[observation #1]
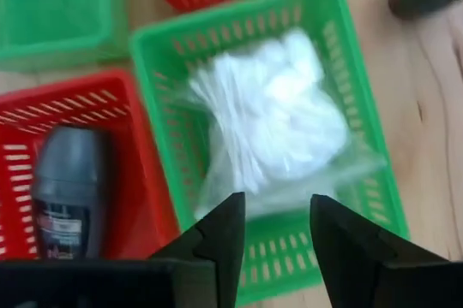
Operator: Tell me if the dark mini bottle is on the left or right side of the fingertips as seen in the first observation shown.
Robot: left
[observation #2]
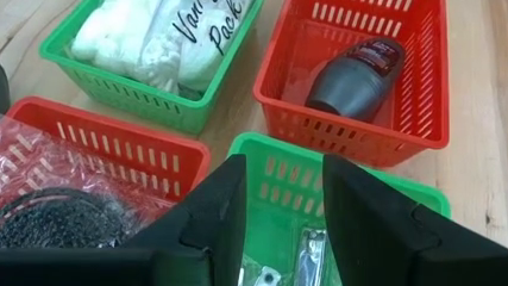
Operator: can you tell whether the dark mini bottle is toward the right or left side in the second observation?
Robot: right
